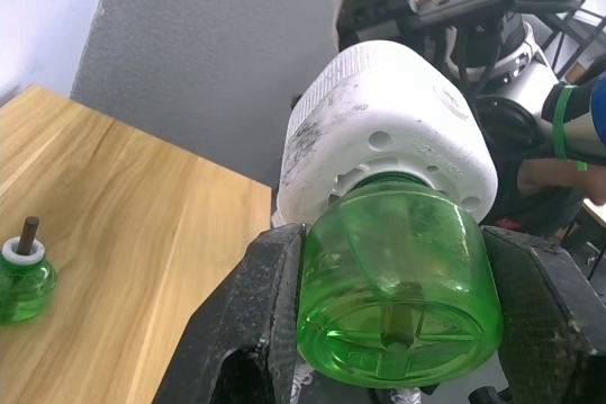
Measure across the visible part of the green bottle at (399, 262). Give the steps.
True size ≈ 4.6 cm
Edges: (399, 181), (399, 386)
Apparent size = 386 - 181 = 205 px
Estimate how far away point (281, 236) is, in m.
0.09
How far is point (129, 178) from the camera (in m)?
0.36
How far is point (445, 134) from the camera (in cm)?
10.1
